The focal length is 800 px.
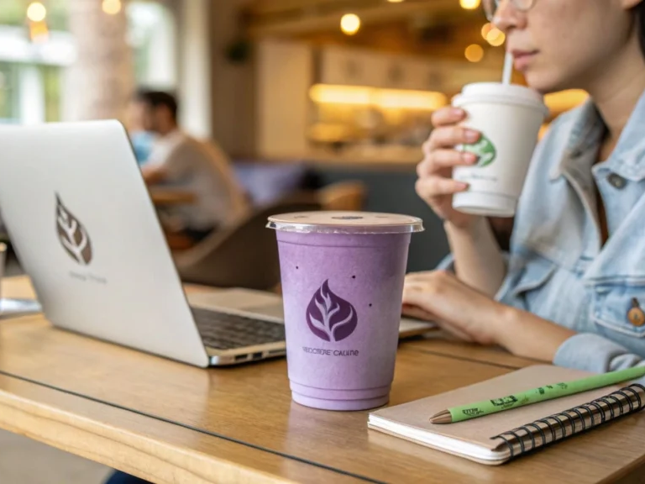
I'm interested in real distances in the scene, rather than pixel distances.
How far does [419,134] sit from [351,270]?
8.66 metres

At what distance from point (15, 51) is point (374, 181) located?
3.27m

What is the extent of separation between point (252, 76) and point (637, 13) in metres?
7.09

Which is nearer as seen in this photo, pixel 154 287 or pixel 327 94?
pixel 154 287

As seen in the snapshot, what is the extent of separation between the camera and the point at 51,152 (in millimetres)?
818

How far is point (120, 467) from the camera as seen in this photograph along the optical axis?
0.59 m

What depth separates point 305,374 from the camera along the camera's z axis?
0.65m

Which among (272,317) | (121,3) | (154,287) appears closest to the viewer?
(154,287)

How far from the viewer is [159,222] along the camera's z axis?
71 cm

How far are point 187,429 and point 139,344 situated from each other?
0.27 metres

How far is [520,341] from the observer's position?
924 millimetres

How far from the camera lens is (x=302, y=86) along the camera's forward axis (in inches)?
323

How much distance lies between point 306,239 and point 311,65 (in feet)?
25.9

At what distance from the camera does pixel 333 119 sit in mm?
8946

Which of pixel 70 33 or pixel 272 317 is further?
pixel 70 33

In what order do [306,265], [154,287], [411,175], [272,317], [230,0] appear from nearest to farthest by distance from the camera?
[306,265], [154,287], [272,317], [411,175], [230,0]

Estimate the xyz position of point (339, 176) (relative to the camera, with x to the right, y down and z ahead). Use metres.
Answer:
(0.13, -0.48, 5.89)

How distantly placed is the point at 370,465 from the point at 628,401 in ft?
0.83

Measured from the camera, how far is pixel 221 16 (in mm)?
7656

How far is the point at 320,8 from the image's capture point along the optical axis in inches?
290

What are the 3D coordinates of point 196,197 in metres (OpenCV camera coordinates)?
(-0.65, -0.23, 4.09)

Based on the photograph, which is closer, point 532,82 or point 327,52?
point 532,82

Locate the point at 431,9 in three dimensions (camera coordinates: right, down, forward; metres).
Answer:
(0.93, -1.98, 6.86)
